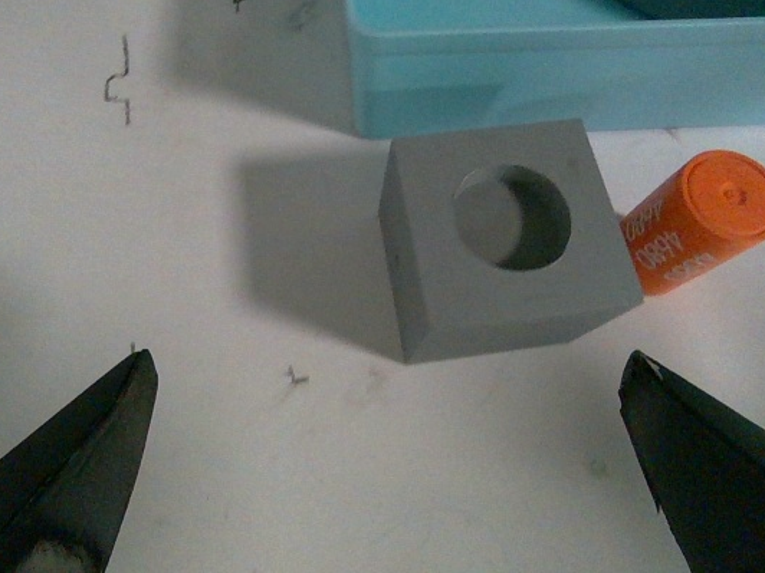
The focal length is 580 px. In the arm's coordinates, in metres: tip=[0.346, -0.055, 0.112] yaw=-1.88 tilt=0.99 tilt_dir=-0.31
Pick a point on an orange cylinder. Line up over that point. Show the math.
Orange cylinder: at (719, 206)
Where the gripper would land: (332, 463)
Error right in the picture ≈ 0.165 m
Error up in the picture ≈ 0.099 m
Picture right, in the arm's axes = (cos(yaw), sin(yaw)) = (cos(-1.88), sin(-1.88)) = (-0.304, -0.953)
Picture up, in the arm's axes = (-sin(yaw), cos(yaw)) = (0.953, -0.304)
Move = error right × picture right + error up × picture up = 0.165 × (-0.304, -0.953) + 0.099 × (0.953, -0.304) = (0.044, -0.187) m
Goal = tip + move = (0.346, -0.055) + (0.044, -0.187) = (0.390, -0.242) m
Length of the move = √(0.044² + (-0.187)²) = 0.192 m
Lined up before moving (within 0.02 m)? 0.192 ≥ 0.02, so no
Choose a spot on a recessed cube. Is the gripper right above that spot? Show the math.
Recessed cube: at (508, 256)
Where the gripper would land: (332, 463)
Error right in the picture ≈ 0.073 m
Error up in the picture ≈ 0.080 m
Picture right, in the arm's axes = (cos(yaw), sin(yaw)) = (cos(-1.88), sin(-1.88)) = (-0.304, -0.953)
Picture up, in the arm's axes = (-sin(yaw), cos(yaw)) = (0.953, -0.304)
Move = error right × picture right + error up × picture up = 0.073 × (-0.304, -0.953) + 0.080 × (0.953, -0.304) = (0.054, -0.094) m
Goal = tip + move = (0.346, -0.055) + (0.054, -0.094) = (0.400, -0.149) m
Length of the move = √(0.054² + (-0.094)²) = 0.108 m
Lined up (within 0.02 m)? 0.108 ≥ 0.02, so no
